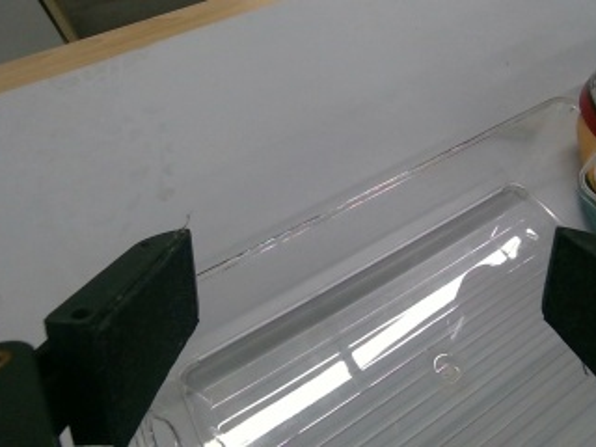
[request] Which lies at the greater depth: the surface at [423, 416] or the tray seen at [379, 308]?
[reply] tray seen at [379, 308]
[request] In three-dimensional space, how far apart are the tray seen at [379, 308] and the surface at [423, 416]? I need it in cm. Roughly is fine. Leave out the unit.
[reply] 6
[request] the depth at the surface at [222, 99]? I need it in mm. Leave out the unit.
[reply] 344
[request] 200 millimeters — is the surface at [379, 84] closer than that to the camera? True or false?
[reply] False
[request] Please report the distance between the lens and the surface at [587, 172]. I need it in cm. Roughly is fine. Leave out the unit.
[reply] 26
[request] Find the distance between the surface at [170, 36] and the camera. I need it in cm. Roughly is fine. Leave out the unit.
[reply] 43
